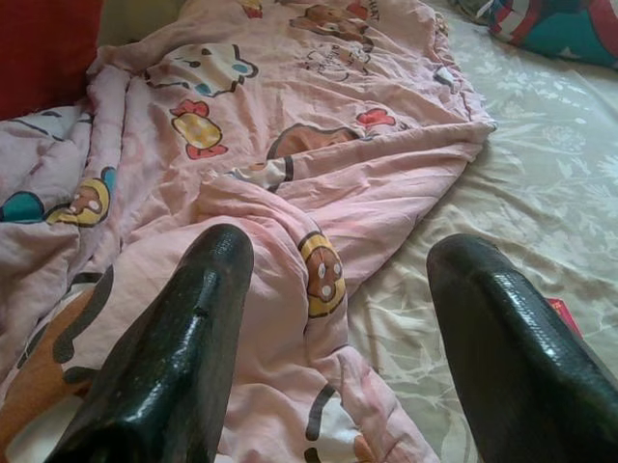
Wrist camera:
> Am I right that pixel (x=528, y=16) is closer to the camera than pixel (x=617, y=250), or not? Yes or no?
No
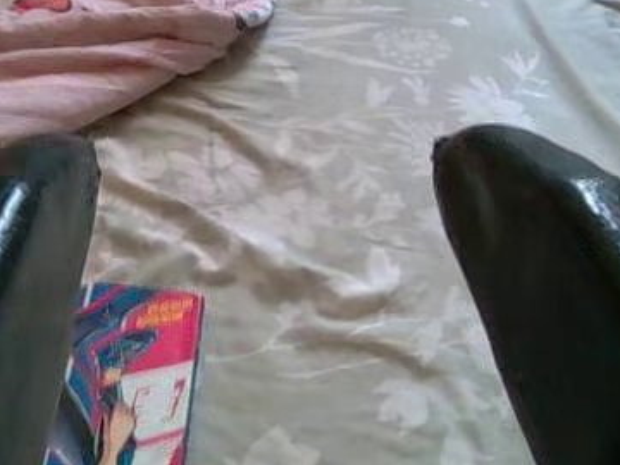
> Am I right that pixel (x=147, y=255) is closer to the camera than pixel (x=414, y=212), or not? Yes or no?
Yes
